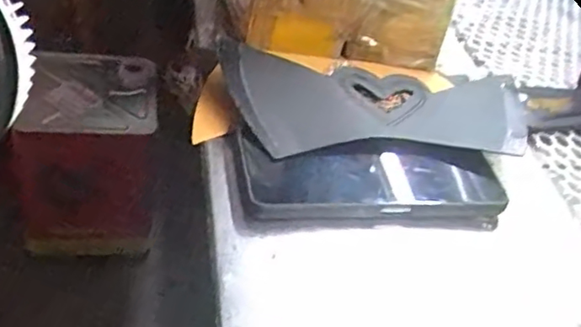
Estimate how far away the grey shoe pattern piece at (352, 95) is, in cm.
41.4
